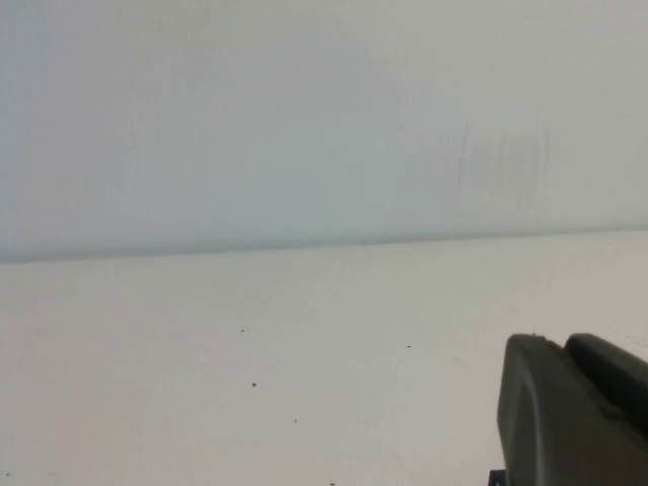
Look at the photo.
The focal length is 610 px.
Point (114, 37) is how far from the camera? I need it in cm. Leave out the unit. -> 58.5
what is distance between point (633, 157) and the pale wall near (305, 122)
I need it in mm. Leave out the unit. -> 369
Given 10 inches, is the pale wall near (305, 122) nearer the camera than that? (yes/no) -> No
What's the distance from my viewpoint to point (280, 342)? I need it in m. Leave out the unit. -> 0.514
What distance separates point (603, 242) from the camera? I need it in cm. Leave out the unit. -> 70.7
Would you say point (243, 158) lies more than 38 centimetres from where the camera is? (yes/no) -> Yes
